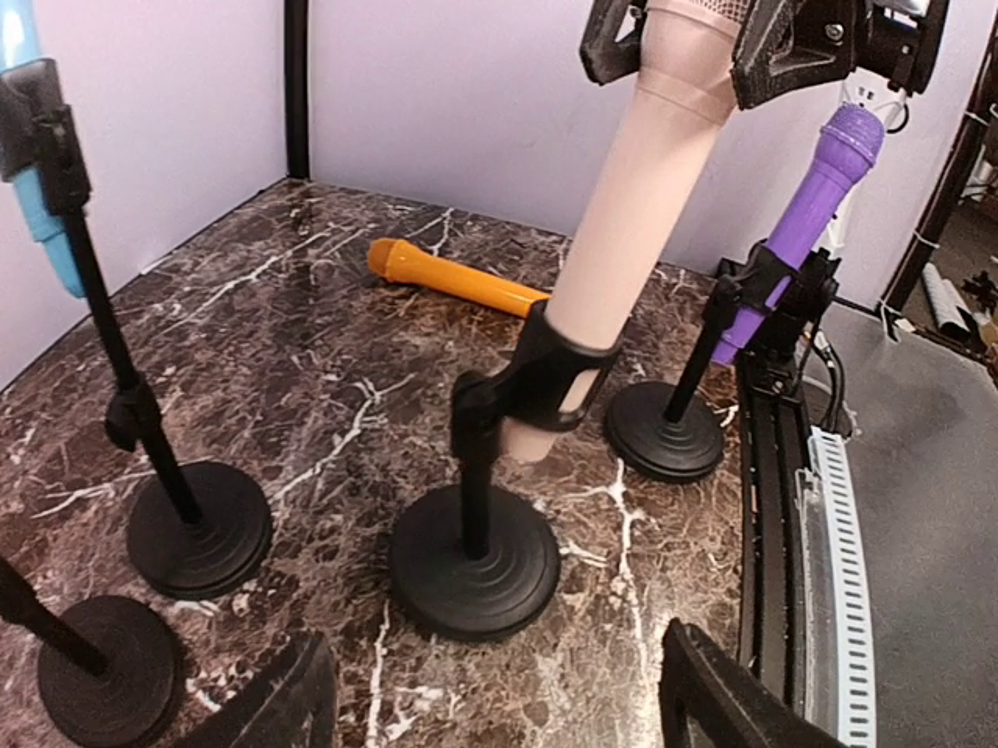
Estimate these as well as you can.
From the camera's view, is the claim 'the cream microphone at (677, 116) is not left of the purple microphone at (850, 141)' mistaken?

yes

For the purple microphone at (850, 141) and the cream microphone at (677, 116) to be equally far from the camera by moving only the cream microphone at (677, 116), should the cream microphone at (677, 116) go toward the camera or away from the camera?

away from the camera

If the purple microphone at (850, 141) were pushed sideways until it fit snugly against the cream microphone at (677, 116), which way would it travel in the photo, left or right?

left

